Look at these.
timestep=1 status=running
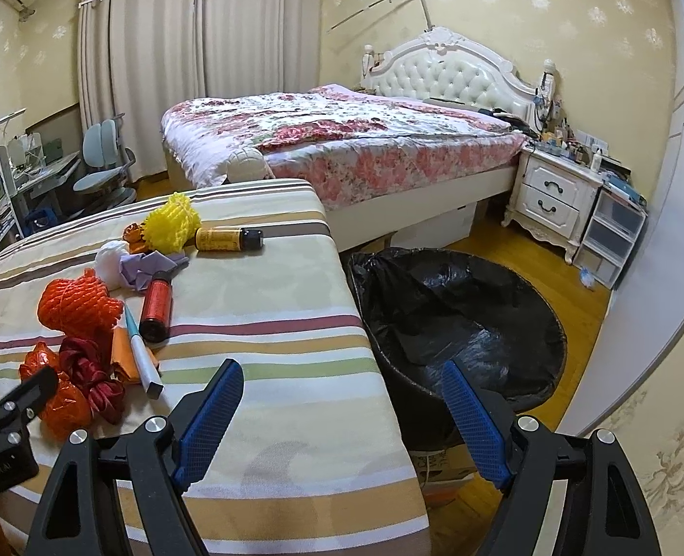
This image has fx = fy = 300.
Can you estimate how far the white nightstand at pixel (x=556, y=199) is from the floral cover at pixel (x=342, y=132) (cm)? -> Roughly 136.3 cm.
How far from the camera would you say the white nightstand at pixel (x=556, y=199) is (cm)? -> Roughly 138.5 cm.
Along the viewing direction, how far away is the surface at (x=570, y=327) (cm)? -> Roughly 105.7 cm.
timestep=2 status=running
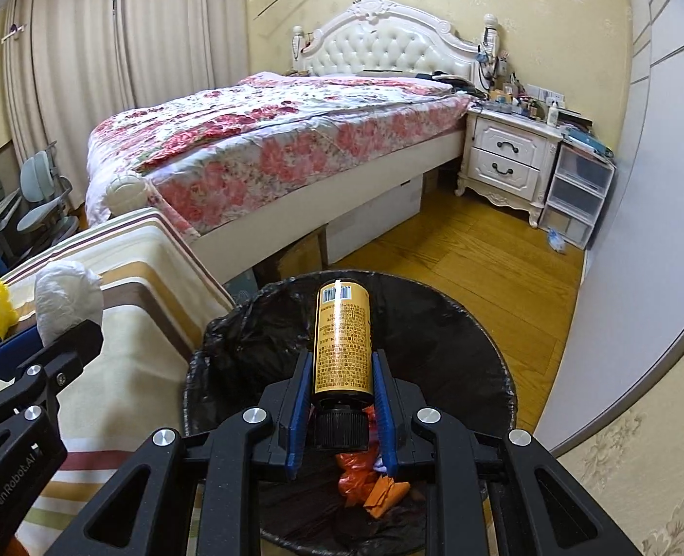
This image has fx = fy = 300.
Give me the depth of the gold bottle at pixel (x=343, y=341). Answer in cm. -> Roughly 11.2 cm.
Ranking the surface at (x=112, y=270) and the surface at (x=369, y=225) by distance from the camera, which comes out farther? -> The surface at (x=369, y=225).
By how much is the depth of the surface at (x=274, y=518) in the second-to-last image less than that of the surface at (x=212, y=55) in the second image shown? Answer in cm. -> 208.0 cm.
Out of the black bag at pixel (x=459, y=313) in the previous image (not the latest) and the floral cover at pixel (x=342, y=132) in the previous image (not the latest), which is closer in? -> The black bag.
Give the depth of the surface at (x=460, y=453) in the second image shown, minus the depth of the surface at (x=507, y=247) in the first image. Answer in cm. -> -149.4 cm.
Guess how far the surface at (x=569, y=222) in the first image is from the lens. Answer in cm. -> Roughly 136.0 cm.
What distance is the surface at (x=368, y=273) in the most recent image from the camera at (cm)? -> Roughly 31.4 cm.
